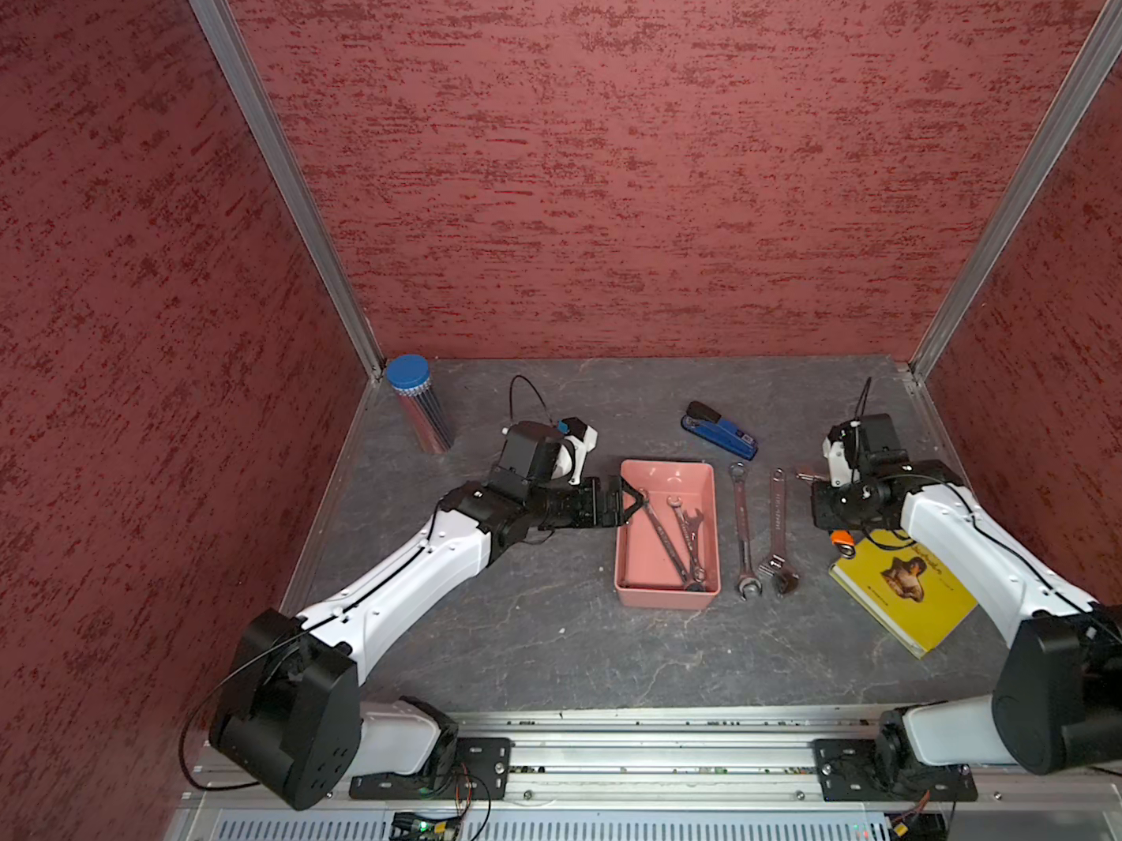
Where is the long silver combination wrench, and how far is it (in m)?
(744, 576), 0.950 m
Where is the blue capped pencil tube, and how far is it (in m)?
(410, 376), 0.935 m
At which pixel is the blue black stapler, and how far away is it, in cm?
(700, 419), 110.7 cm
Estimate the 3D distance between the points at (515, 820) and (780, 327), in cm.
96.8
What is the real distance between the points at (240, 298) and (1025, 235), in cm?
125.4
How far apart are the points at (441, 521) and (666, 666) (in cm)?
45.2
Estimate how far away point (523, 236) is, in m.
1.027
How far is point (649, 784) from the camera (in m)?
0.746
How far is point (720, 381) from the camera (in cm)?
121.6
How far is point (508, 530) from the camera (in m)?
0.603
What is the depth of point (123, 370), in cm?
64.3
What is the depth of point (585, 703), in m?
0.810
